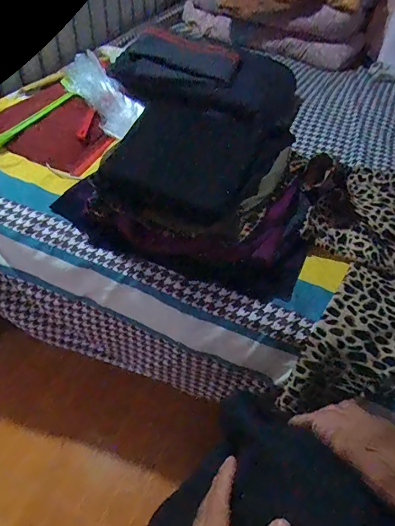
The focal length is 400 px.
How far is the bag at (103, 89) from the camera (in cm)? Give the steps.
Edges: (70, 62), (130, 128)
Actual span ≈ 22.2 cm
Span in the image = √((130 − 70)² + (128 − 62)²) = 89 px
Depth = focal length × actual span ÷ span in the image = 400 × 22.2 ÷ 89 = 99.8 cm
